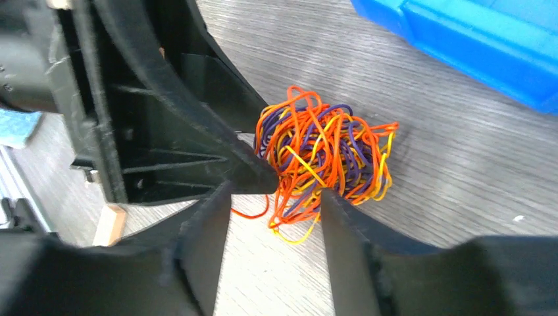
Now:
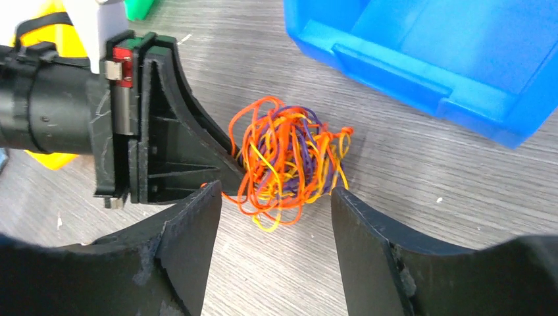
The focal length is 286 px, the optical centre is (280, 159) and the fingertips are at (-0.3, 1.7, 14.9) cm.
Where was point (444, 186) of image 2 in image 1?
[529, 202]
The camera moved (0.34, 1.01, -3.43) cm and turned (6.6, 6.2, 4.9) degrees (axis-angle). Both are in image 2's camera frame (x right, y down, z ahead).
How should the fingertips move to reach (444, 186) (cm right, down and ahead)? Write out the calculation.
Same point in image 1: (529, 202)
Lens distortion: small
With the camera's turn undone = (529, 202) rotated by (-6.6, -6.2, -4.9) degrees = (487, 212)
Parallax in x = 487 − 444 = 43 px
Pixels from centre = 487 − 280 = 207 px
Depth = (focal length × move right − pixels from centre × move ahead) / parallax = (286 × 0.34 − 207 × (-3.43)) / 43 = (97.24 − (-710.01)) / 43 = 807.25 / 43 = 18.8 cm
Right of the camera = (x − centre x) × depth / focal length = (444 − 280) × 18.8 / 286 = 10.8 cm
Down from the camera = (y − centre y) × depth / focal length = (186 − 159) × 18.8 / 286 = 1.8 cm
Offset = (right, down, depth) − fingertips = (10.8, 1.8, 18.8) − (-0.3, 1.7, 14.9) = (11.1, 0.1, 3.9) cm
If I closed now, would that point be between the fingertips? no
